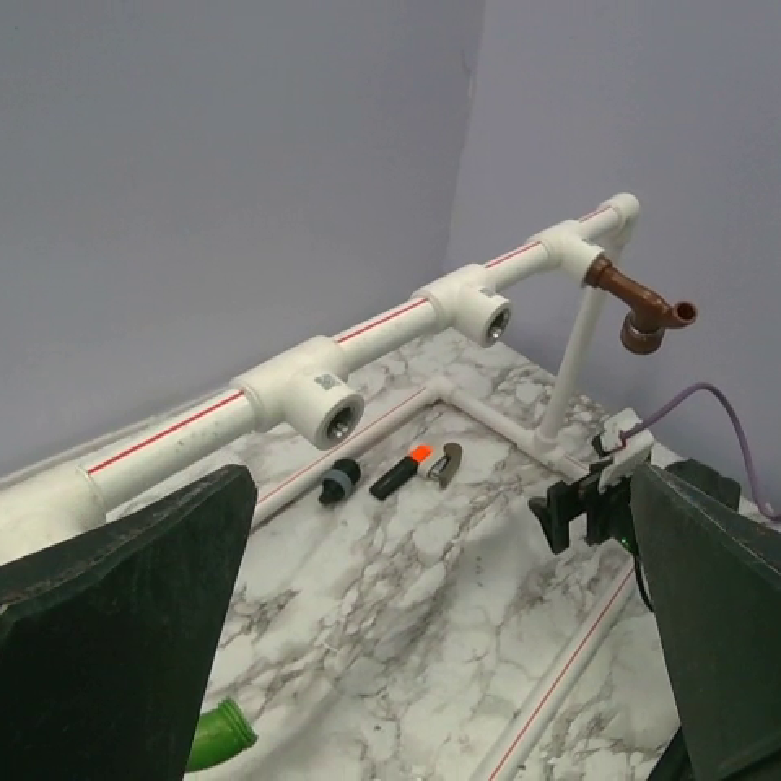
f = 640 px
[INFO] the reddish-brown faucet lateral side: Right
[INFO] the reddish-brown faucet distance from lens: 0.525 meters
